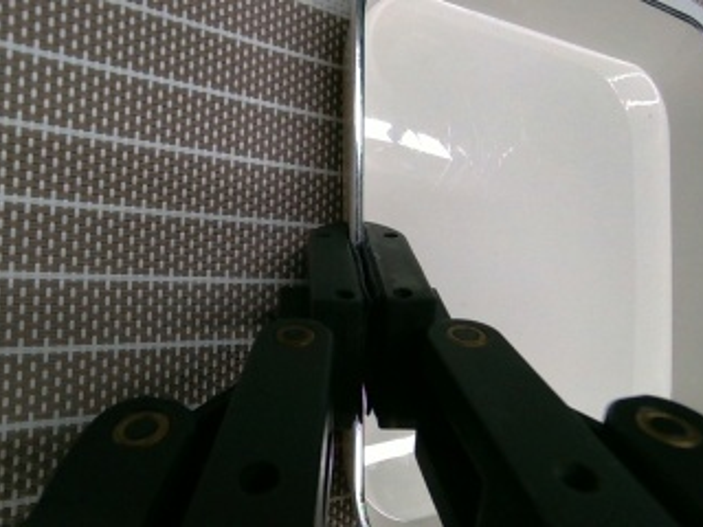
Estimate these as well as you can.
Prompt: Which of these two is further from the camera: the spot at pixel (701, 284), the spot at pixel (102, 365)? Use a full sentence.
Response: In terms of distance to the camera, between the spot at pixel (701, 284) and the spot at pixel (102, 365) the larger belongs to the spot at pixel (701, 284).

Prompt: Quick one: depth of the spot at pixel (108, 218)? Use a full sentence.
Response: In camera coordinates, the spot at pixel (108, 218) has a depth of 0.083 meters.

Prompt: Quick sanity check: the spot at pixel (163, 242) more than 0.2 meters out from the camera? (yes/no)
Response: no

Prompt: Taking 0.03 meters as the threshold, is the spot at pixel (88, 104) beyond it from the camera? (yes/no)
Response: yes

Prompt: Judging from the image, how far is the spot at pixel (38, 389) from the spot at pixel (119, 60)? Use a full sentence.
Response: distance from the spot at pixel (38, 389) to the spot at pixel (119, 60) is roughly 0.060 meters

